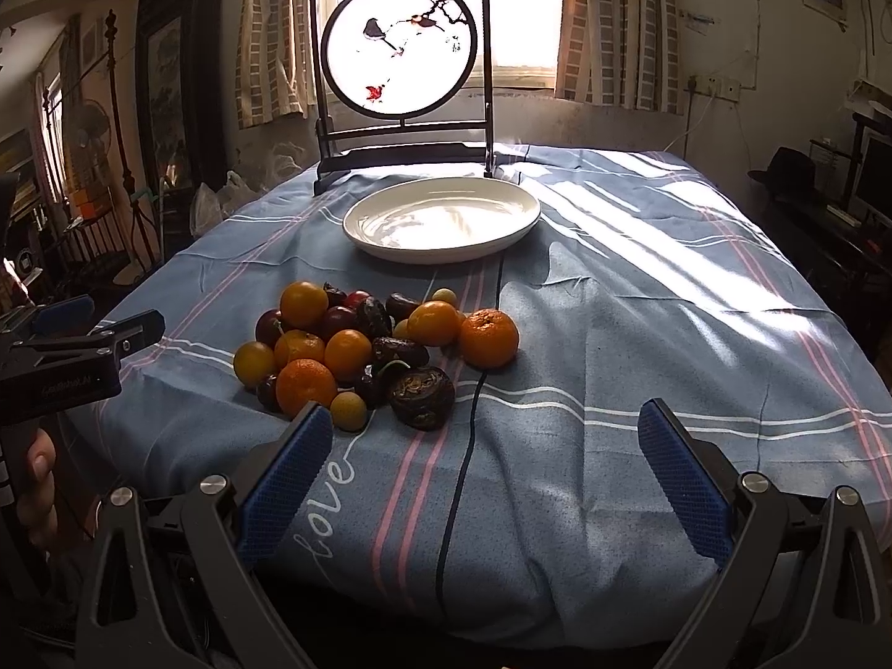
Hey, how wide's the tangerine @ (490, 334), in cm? 4.4 cm
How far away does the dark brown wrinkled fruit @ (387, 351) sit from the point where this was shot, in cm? 25.8 cm
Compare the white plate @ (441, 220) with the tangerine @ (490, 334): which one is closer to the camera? the tangerine
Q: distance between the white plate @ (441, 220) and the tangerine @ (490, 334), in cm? 28.6 cm
